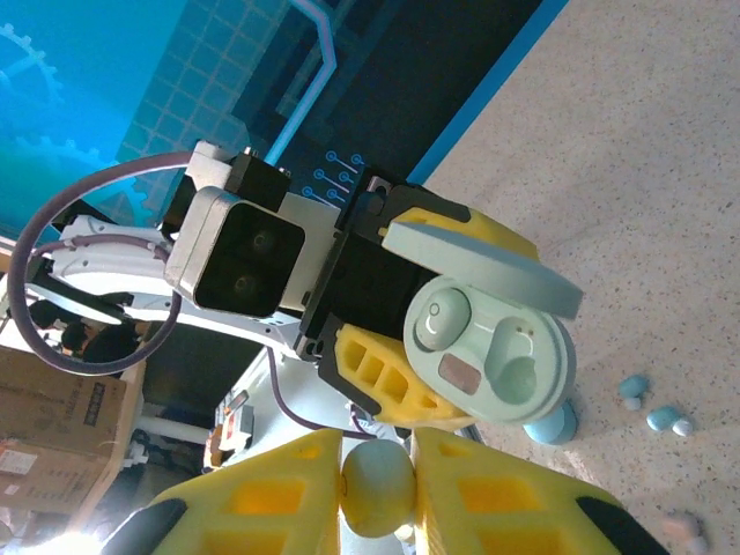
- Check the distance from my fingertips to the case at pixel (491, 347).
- roughly 58 mm
